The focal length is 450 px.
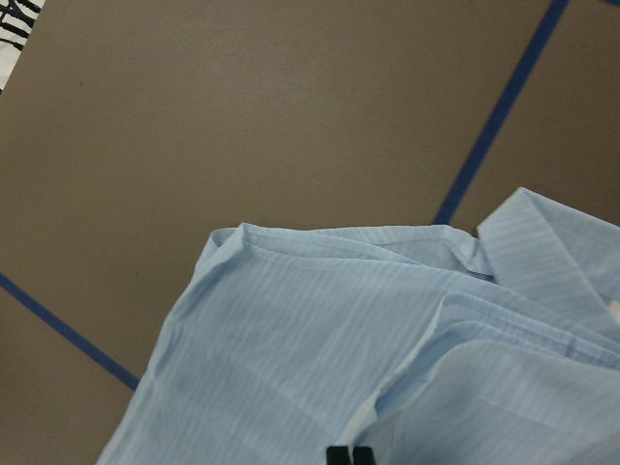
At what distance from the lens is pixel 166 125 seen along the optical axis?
0.361 meters

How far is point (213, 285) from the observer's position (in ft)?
1.101

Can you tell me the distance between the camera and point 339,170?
0.315m

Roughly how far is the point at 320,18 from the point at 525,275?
0.753 ft

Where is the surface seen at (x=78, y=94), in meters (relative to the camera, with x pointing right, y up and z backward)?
(-0.201, 0.119, -0.388)

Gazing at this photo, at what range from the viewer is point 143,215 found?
0.359 m

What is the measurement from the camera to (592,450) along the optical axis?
0.259 meters

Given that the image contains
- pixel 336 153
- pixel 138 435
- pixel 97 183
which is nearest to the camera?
pixel 336 153

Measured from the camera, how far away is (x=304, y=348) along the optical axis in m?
0.310

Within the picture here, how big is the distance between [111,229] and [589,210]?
34.5 cm

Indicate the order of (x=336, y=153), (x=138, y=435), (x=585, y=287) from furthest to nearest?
(x=138, y=435) > (x=336, y=153) > (x=585, y=287)

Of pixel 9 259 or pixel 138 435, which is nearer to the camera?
pixel 138 435

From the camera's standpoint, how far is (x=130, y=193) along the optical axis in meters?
0.364

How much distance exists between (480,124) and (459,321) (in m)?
0.128

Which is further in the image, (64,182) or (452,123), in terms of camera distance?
(64,182)

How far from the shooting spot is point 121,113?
1.227 feet

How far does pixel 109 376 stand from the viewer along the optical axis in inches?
13.92

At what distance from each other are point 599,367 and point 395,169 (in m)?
0.172

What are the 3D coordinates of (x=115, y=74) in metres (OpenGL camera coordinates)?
(-0.166, 0.133, -0.379)

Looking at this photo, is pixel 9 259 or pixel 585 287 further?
pixel 9 259

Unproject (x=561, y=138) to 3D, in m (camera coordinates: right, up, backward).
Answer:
(0.157, 0.058, -0.280)

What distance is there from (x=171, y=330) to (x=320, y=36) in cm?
24.7

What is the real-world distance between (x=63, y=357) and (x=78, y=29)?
11.17 inches
